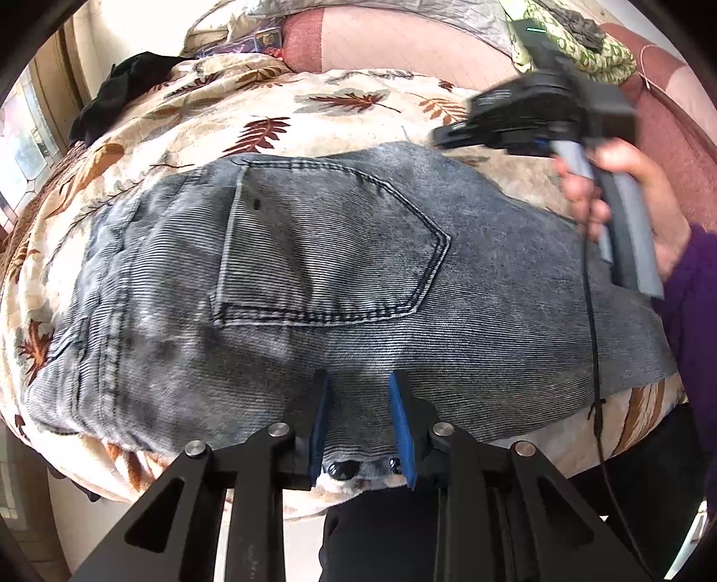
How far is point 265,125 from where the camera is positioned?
0.270 meters

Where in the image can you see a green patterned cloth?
(606, 65)

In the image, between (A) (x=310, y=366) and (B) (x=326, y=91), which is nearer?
(A) (x=310, y=366)

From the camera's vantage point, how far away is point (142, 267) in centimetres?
9.6

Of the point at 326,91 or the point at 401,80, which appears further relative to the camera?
the point at 401,80

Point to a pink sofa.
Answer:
(403,40)

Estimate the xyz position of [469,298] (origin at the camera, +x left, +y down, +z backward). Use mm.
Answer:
(-65, -5, -150)

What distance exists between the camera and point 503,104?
127 millimetres

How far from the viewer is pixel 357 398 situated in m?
0.118

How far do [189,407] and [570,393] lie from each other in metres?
0.216

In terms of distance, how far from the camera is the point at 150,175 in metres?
0.211

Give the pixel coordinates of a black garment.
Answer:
[121,89]

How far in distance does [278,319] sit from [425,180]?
15.6cm

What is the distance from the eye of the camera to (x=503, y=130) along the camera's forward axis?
0.164 meters

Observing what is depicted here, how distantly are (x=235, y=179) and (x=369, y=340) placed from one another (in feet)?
0.392

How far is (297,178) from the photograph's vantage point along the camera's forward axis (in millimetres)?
148

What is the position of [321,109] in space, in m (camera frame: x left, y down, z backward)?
(0.048, -0.271, -0.300)

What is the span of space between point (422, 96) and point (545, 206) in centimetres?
28.8

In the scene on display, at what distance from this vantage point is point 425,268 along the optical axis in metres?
0.151

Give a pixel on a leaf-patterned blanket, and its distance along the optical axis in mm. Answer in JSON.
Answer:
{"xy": [215, 112], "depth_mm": 285}
